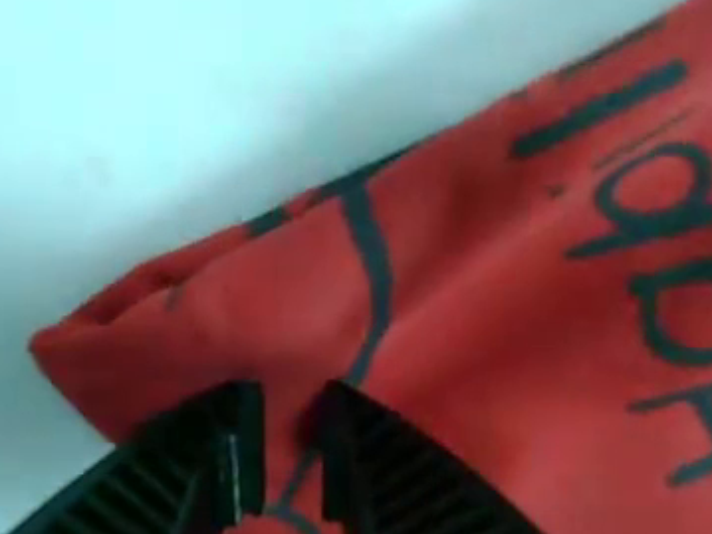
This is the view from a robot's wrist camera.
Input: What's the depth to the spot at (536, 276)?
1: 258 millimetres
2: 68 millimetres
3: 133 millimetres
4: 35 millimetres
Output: 3
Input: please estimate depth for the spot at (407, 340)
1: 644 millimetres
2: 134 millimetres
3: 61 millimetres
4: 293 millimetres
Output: 2
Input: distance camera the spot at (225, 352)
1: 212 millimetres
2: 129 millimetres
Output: 2
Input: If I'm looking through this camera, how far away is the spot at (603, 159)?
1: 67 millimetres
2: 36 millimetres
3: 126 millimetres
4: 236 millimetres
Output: 3
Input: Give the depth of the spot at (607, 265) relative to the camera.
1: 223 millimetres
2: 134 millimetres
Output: 2
